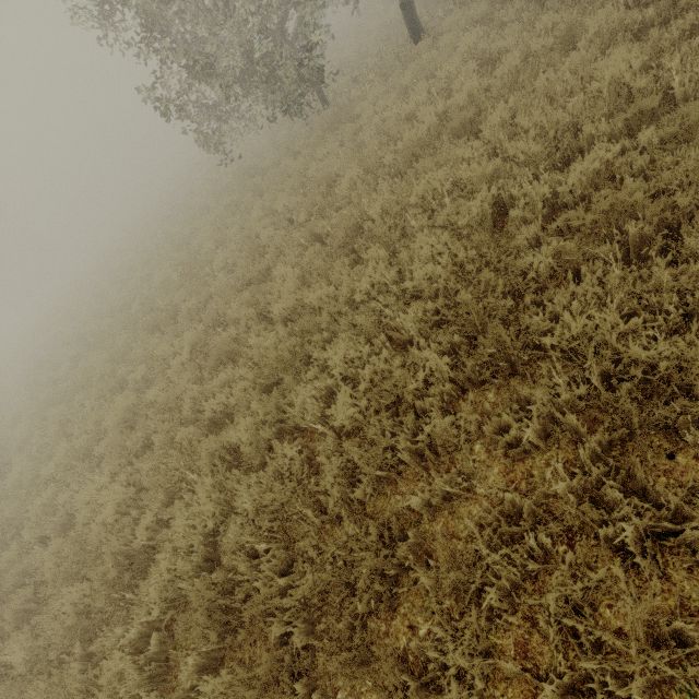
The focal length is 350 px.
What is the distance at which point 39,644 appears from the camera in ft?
16.2

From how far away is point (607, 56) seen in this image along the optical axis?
4.94 meters

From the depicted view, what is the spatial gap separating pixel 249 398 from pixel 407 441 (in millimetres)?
3045

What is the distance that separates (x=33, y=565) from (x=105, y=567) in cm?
300

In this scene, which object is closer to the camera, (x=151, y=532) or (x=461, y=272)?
(x=461, y=272)

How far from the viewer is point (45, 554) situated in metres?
5.48

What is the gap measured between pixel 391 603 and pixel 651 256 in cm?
372

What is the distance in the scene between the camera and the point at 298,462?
4176mm

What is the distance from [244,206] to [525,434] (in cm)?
1128

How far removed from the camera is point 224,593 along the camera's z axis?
12.5 ft

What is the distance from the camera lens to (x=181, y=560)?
13.8ft

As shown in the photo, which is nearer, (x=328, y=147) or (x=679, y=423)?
(x=679, y=423)

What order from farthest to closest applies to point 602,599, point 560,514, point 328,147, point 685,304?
point 328,147 → point 685,304 → point 560,514 → point 602,599

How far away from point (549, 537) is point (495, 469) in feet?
2.15

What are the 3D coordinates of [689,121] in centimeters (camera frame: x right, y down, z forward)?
(326, -218, 335)

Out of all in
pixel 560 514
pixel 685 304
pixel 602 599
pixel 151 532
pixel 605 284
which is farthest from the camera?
pixel 151 532

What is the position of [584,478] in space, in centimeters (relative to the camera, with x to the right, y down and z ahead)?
(166, 91, 246)

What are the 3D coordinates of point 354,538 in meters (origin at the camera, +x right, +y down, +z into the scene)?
(0.04, 1.62, 2.98)

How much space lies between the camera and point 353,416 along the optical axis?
12.9 ft

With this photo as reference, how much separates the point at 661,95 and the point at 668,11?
2519 millimetres

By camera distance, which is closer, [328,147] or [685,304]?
[685,304]

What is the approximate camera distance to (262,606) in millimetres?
3105

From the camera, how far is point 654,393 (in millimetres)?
2539
